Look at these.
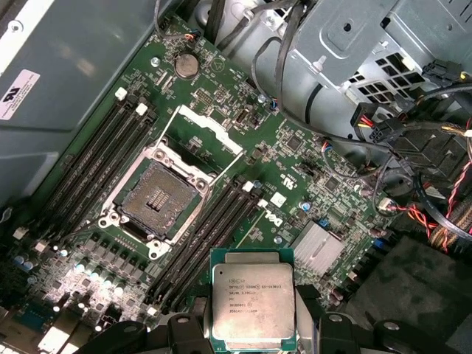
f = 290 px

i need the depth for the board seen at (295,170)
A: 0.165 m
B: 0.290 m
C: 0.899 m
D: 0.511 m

B

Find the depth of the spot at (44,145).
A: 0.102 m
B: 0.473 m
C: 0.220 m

C

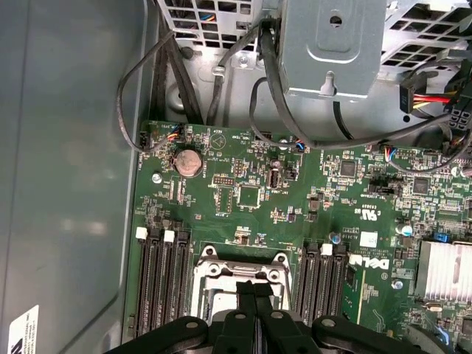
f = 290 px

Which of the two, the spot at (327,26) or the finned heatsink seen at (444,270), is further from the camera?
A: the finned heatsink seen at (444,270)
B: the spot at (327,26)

A

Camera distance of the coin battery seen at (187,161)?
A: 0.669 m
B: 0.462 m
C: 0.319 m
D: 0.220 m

D

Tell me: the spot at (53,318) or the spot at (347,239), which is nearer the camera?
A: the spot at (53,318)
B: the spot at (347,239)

A

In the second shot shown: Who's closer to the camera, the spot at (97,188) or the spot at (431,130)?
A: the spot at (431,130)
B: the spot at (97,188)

B

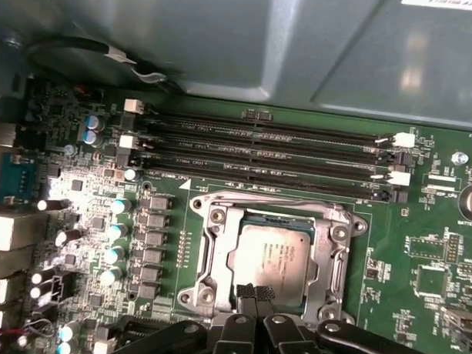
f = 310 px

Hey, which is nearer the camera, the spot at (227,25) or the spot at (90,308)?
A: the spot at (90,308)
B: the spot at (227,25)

B

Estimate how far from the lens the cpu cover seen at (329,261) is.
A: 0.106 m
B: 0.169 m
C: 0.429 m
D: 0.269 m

B

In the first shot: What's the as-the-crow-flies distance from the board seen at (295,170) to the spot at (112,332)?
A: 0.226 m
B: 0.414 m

A

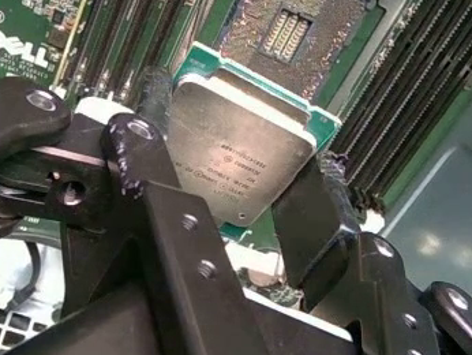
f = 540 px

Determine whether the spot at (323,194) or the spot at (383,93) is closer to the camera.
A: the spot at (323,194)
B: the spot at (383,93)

A

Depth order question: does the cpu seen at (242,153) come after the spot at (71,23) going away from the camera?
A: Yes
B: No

B

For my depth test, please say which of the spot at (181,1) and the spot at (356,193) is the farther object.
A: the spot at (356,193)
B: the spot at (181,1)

A

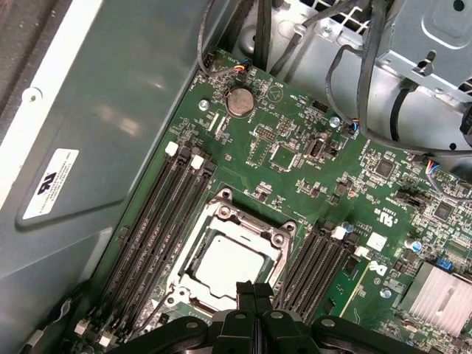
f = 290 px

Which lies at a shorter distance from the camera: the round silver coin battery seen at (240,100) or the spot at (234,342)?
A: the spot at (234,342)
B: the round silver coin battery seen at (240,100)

A

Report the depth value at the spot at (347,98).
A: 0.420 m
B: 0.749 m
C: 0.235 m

C

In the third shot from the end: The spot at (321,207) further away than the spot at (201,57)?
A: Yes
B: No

A

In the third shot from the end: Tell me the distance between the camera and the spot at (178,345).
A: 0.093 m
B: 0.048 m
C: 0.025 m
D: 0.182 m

A

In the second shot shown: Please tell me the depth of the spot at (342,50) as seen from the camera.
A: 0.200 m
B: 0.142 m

B

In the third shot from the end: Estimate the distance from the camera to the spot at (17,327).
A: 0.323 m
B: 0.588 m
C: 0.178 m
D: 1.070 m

C

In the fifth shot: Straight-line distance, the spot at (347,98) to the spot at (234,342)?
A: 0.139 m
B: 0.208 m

B

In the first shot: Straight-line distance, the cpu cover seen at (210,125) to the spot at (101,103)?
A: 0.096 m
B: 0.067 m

A

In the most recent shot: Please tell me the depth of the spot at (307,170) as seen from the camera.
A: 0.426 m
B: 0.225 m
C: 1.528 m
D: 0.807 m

B

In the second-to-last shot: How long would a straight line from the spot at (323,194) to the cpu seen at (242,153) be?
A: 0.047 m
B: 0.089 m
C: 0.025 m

C

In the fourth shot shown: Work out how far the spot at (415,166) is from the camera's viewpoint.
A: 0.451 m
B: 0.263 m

B

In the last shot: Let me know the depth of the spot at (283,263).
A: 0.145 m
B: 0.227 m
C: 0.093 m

B

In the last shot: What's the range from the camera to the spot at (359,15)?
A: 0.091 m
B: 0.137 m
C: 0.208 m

C

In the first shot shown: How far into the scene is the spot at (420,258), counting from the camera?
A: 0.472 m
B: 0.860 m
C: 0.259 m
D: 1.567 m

C

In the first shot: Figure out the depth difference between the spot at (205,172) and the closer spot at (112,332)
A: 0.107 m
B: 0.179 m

B

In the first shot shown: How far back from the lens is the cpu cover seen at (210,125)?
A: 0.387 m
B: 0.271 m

B

